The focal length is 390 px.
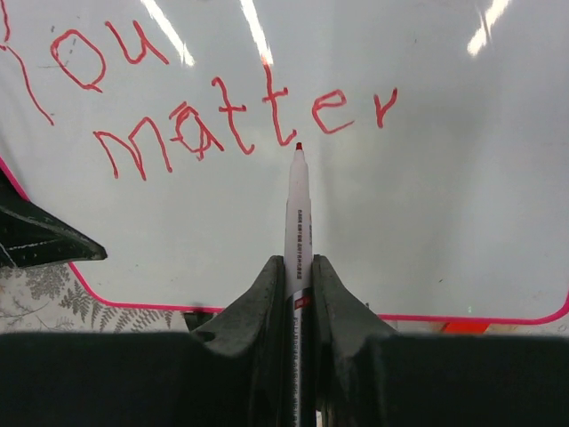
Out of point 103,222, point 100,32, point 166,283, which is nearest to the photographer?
point 100,32

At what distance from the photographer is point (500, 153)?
0.210 meters

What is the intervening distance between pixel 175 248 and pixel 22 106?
146mm

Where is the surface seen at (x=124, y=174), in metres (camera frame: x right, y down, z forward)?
(-0.117, -0.028, 0.287)

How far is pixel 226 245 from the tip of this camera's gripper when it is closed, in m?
0.164

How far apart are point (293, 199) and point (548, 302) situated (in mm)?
221

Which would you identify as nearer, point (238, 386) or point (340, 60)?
point (238, 386)

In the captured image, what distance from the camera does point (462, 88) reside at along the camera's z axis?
196 millimetres

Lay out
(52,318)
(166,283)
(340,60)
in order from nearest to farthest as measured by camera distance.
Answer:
(340,60) < (166,283) < (52,318)

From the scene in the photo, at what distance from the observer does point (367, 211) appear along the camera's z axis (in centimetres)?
25.3

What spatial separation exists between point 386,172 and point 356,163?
0.019 meters

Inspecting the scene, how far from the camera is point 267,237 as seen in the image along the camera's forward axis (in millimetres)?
288

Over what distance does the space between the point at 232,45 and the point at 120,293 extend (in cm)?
26.9

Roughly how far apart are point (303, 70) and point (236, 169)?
0.266ft

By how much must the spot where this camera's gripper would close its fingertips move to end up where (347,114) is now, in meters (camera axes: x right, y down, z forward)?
(0.030, -0.077, 0.070)

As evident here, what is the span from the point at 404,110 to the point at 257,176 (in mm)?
103

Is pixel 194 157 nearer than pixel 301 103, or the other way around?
pixel 301 103

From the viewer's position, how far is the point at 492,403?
0.029m

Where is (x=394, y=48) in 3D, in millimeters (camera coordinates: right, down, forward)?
(56, -84, 193)

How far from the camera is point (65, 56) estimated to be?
0.795 ft

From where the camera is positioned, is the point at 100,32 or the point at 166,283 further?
the point at 166,283

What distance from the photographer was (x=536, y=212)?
22.4 centimetres

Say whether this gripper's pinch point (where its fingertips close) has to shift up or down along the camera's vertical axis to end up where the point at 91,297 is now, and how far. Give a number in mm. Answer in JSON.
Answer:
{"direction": "down", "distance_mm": 71}

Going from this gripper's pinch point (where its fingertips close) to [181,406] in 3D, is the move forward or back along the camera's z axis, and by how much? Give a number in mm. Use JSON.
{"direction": "back", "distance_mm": 113}

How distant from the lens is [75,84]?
9.94 inches

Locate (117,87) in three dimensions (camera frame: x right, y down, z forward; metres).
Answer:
(-0.105, -0.079, 0.246)

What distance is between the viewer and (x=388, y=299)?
294 mm
